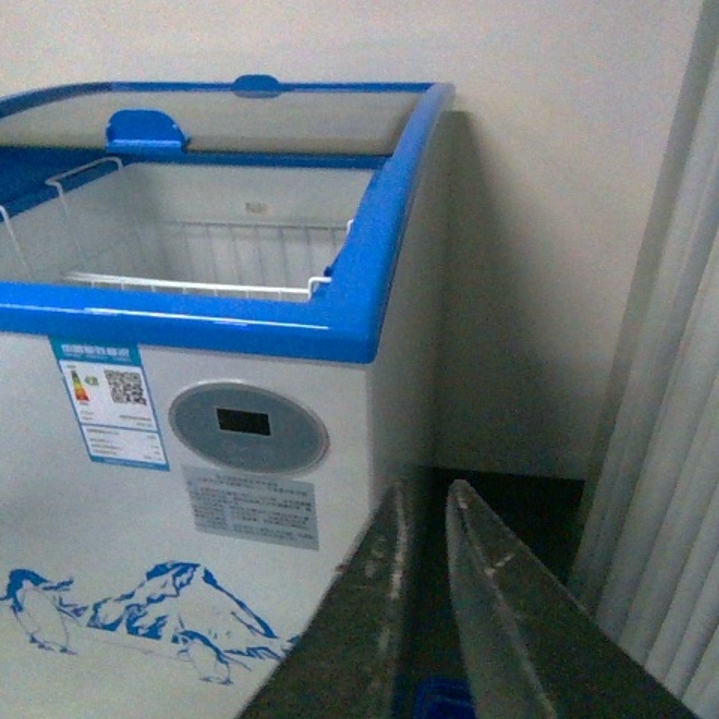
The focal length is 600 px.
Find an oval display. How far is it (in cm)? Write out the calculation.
Location: (247, 427)
Endpoints: (171, 408), (325, 450)
Size in pixels = √((325 − 171)² + (450 − 408)²) = 160 px
Physical size ≈ 11.0 cm
Depth = focal length × physical size / size in pixels = 600 × 11.0 / 160 = 41.2 cm
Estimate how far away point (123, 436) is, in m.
0.435
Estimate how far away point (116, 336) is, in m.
0.390
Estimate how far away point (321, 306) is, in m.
0.373
